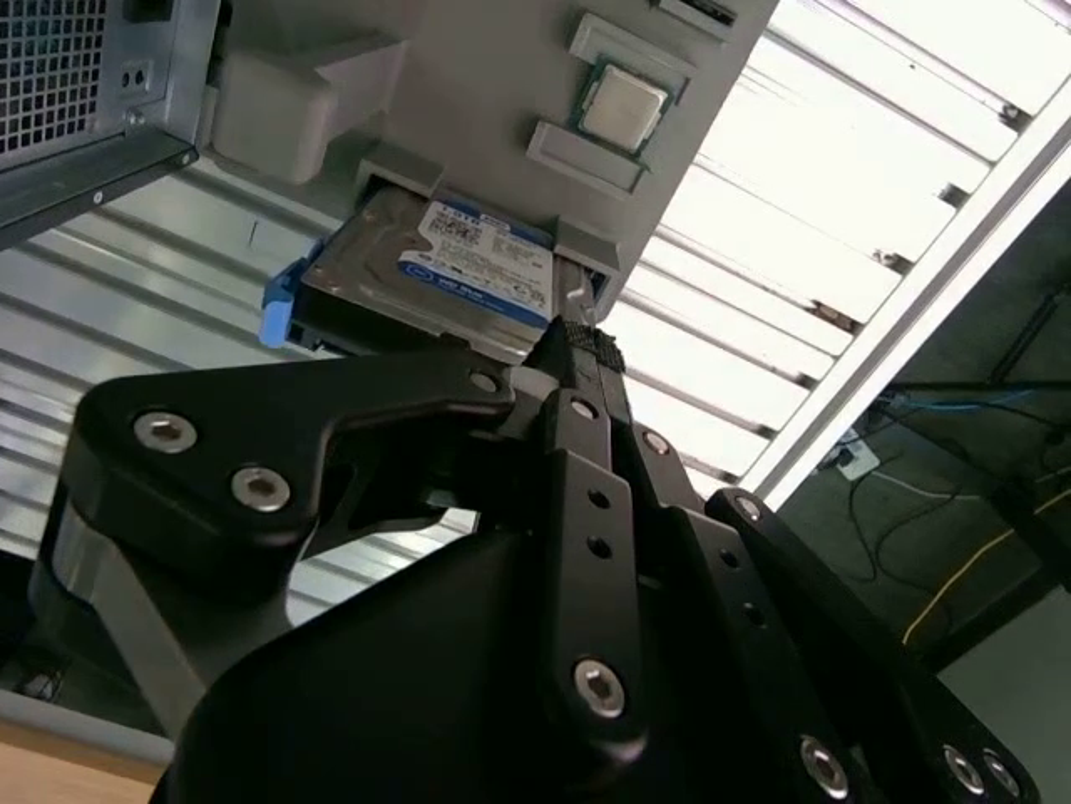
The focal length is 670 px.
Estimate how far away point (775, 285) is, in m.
0.360
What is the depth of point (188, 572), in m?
0.069
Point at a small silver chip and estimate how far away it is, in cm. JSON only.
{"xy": [623, 103], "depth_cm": 29.7}
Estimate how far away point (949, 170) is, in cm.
32.3
